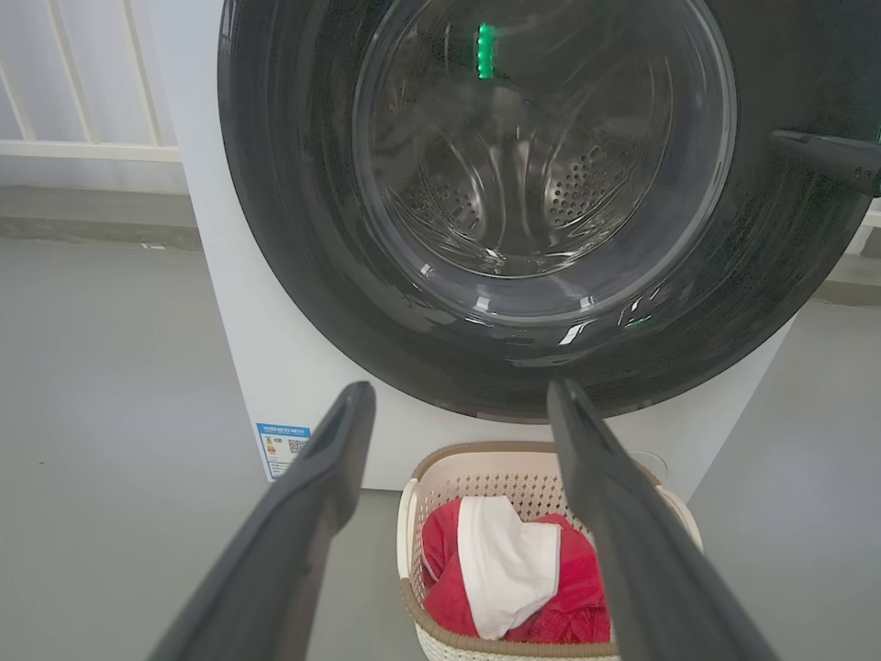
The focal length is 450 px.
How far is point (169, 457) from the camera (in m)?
0.71
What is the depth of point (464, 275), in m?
0.48
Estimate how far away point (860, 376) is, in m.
1.03
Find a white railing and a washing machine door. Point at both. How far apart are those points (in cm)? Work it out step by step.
White railing: at (11, 146), depth ≈ 130.7 cm
Washing machine door: at (286, 229), depth ≈ 39.6 cm
Difference across the image ≈ 134.9 cm
Depth difference = 130.7 − 39.6 = 91.1 cm
Distance = √(difference across the image² + depth difference²) = √(134.9² + 91.1²) = 162.8 cm
